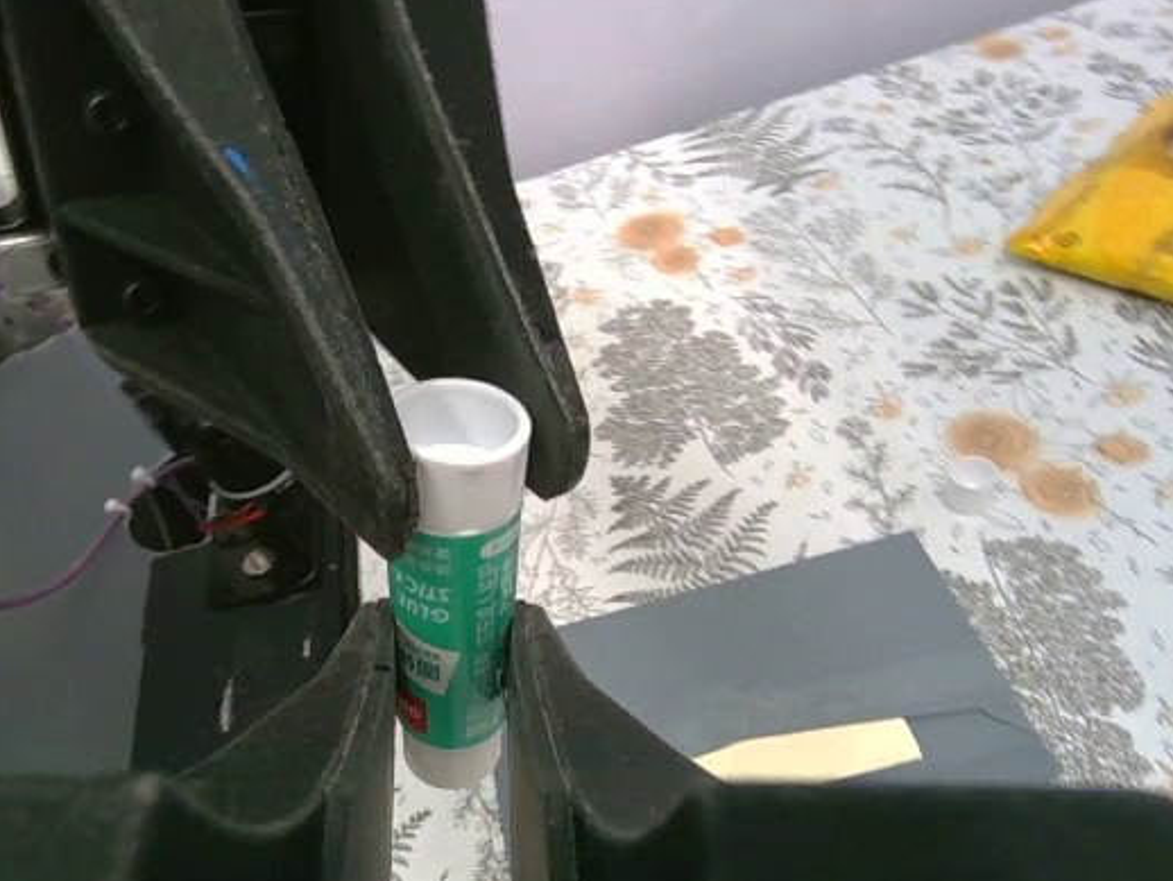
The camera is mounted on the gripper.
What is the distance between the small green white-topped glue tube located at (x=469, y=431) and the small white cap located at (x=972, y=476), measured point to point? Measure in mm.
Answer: Looks like 382 millimetres.
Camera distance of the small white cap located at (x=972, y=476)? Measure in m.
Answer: About 0.414 metres from the camera.
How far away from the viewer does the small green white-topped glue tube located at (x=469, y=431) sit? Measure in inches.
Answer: I'd say 4.5 inches.
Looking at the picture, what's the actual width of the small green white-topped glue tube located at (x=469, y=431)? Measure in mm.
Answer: Best guess: 17 millimetres.
